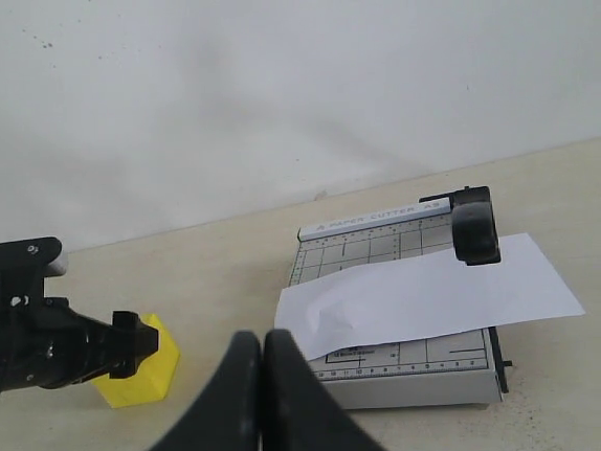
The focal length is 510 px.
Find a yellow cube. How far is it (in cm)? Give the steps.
Location: (148, 386)
Edges: (113, 408), (170, 337)
Size in the image = sqrt((170 - 113)**2 + (408 - 337)**2) = 91 px
Physical size ~ 8.8 cm
Distance from the camera = focal length * physical size / size in the image = 510 * 8.8 / 91 = 49.3 cm
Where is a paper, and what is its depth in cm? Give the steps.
Location: (429, 295)
Edges: (276, 320), (557, 273)
Size in the image = sqrt((557 - 276)**2 + (320 - 273)**2) = 285 px
Physical size ~ 23.3 cm
Distance from the camera = focal length * physical size / size in the image = 510 * 23.3 / 285 = 41.7 cm
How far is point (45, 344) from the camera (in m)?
0.385
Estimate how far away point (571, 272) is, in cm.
44.0
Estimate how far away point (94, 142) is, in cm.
77.3
